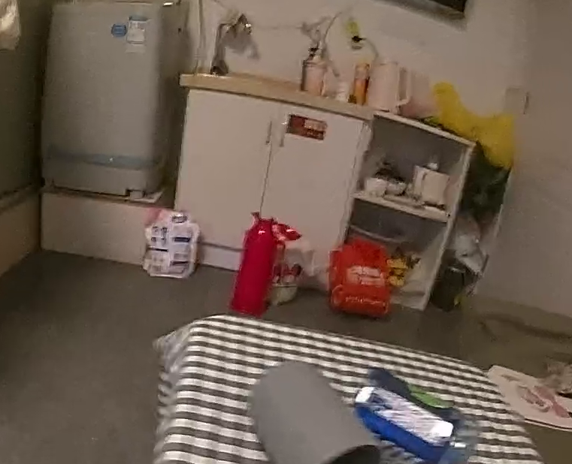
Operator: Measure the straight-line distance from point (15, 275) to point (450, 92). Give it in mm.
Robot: approximately 2093 mm
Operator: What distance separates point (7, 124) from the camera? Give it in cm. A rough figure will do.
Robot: approximately 145 cm
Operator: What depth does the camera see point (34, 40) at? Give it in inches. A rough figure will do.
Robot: approximately 60 in
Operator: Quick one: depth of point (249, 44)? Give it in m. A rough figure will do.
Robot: approximately 2.10 m
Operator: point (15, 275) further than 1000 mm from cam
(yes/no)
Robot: yes
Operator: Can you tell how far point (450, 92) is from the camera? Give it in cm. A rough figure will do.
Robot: approximately 210 cm
